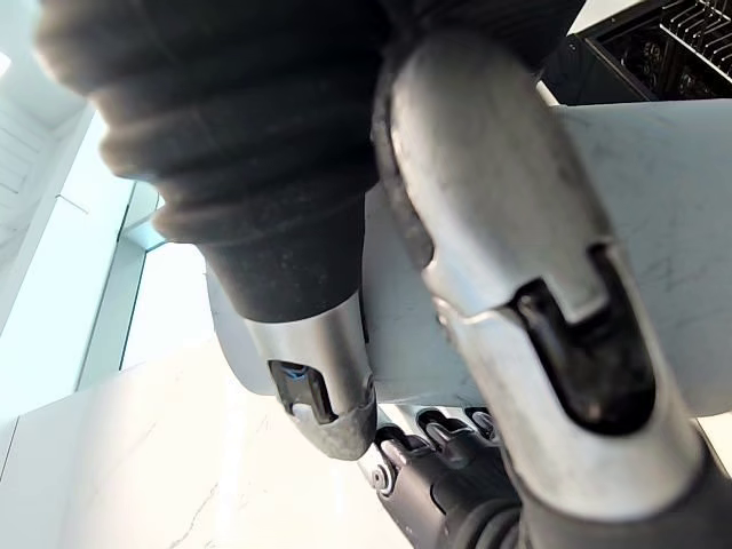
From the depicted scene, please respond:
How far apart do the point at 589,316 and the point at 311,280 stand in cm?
4.3

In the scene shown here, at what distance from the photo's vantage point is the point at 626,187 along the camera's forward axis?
76 mm

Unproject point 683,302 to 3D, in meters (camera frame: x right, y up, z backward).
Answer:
(0.071, -0.004, -0.075)

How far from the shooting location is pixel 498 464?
0.097 metres

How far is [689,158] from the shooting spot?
0.073 metres

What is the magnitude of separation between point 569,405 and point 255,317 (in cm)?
5.3

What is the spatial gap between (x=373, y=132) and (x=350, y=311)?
0.032 meters

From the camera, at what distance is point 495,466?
9.7cm

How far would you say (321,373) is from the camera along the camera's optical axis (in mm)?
68

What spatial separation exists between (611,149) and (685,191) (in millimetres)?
18

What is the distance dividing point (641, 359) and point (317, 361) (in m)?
0.052

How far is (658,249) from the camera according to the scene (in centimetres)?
7.5

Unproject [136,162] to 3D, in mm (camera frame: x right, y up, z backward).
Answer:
(-32, 18, -50)

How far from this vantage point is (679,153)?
0.074 m

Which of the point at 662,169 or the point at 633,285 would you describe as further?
the point at 662,169

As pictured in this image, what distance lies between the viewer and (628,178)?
76 mm

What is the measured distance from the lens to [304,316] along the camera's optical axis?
0.209ft

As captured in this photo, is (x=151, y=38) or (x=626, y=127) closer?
(x=151, y=38)

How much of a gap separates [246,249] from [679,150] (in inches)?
3.64

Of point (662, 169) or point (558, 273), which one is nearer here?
point (558, 273)

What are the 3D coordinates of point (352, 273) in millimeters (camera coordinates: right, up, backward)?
(-1, 2, -65)
